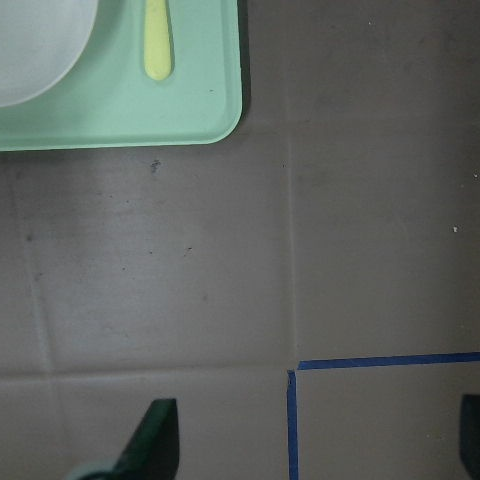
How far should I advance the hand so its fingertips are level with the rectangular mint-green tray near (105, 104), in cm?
About 25.5 cm.

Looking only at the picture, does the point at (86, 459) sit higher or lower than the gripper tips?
In the picture, the point at (86, 459) appears lower than the gripper tips.

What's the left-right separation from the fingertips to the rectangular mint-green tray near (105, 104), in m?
Close to 0.167 m to the left.

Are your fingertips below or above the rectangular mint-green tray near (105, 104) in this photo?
The fingertips appear below the rectangular mint-green tray near (105, 104) in the photo.

